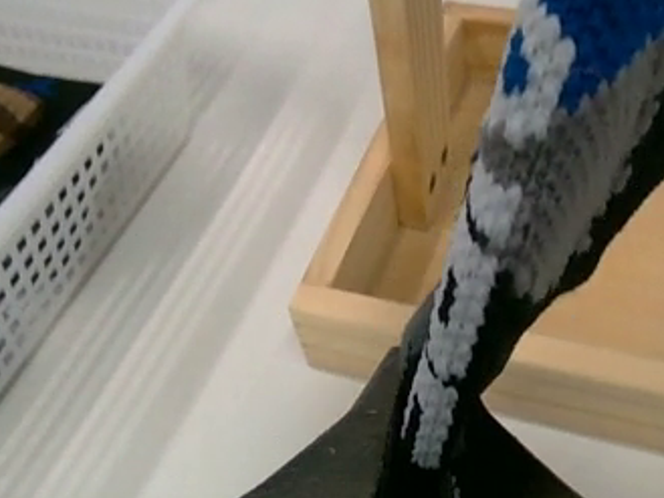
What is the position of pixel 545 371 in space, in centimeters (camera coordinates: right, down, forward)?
(8.7, 5.0, 31.4)

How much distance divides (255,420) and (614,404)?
16.5 cm

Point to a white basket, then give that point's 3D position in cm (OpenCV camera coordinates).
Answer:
(21, 202), at (-12.6, -1.9, 34.5)

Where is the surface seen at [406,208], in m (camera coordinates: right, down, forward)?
(0.040, -0.021, 0.417)

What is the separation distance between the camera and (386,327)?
0.337 m

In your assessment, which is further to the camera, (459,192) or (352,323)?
(459,192)

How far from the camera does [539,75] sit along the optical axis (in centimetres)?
6.1

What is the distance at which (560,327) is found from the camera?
14.73 inches

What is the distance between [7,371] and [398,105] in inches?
8.94

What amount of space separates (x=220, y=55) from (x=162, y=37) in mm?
165

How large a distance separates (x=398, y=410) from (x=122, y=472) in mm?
292

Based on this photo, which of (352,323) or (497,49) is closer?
(352,323)

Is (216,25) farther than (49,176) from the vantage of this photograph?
Yes

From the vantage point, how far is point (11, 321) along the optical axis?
386mm

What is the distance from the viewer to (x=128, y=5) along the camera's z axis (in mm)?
477

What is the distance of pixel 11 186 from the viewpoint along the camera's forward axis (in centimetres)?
44.1

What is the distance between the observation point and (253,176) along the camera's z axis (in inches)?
19.03

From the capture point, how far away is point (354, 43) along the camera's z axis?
1.815 ft
